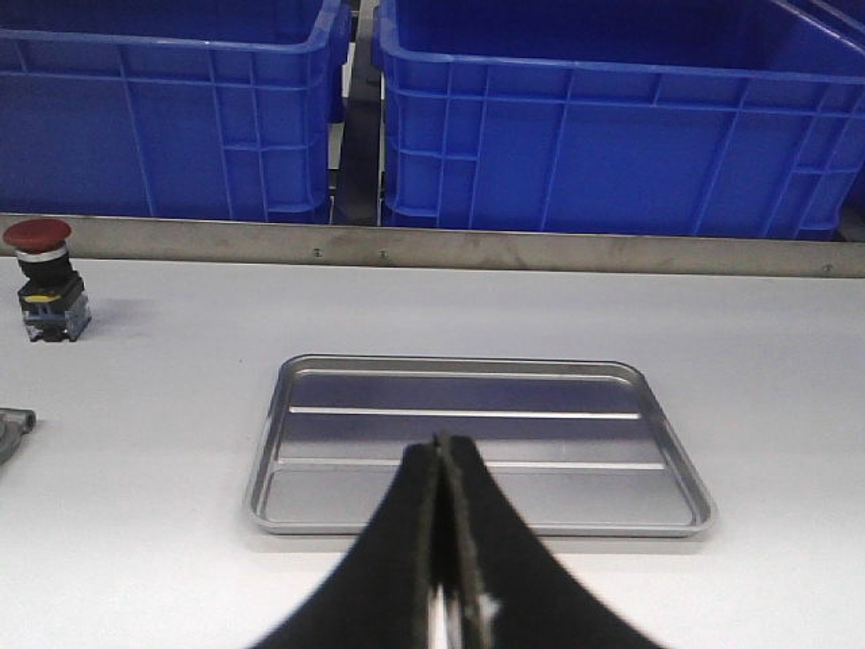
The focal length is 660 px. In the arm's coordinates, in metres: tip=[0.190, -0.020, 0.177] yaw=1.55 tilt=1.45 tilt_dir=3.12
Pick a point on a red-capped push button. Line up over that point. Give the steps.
Red-capped push button: pixel (41, 277)
Where the gripper would land: below the image
Offset right in the image ≈ -0.253 m
Offset up in the image ≈ 0.305 m
Image right, in the arm's axes = (cos(yaw), sin(yaw)) = (cos(1.55), sin(1.55)) = (0.021, 1.000)
Image up, in the arm's axes = (-sin(yaw), cos(yaw)) = (-1.000, 0.021)
Move = offset right × image right + offset up × image up = -0.253 × (0.021, 1.000) + 0.305 × (-1.000, 0.021) = (-0.310, -0.247) m
New position = tip + move = (0.190, -0.020) + (-0.310, -0.247) = (-0.120, -0.267) m
Length of the move = √((-0.310)² + (-0.247)²) = 0.396 m
Lined up before the move (within 0.02 m)? 0.396 ≥ 0.02, so no
